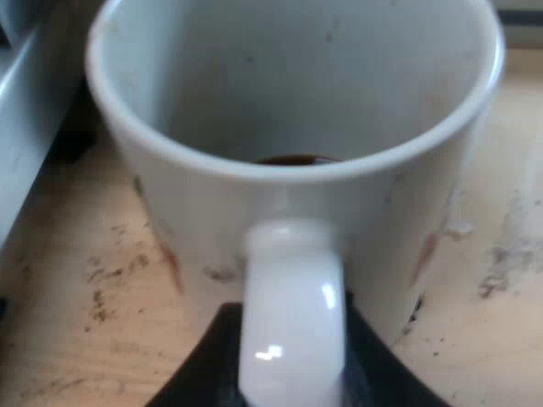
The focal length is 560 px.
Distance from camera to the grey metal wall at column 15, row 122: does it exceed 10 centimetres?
yes

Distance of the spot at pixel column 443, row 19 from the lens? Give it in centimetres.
13.2

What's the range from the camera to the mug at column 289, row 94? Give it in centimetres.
17.4

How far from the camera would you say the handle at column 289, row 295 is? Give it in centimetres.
9.1

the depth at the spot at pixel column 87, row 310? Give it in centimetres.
19.0

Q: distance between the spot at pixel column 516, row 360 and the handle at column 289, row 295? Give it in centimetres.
11.0

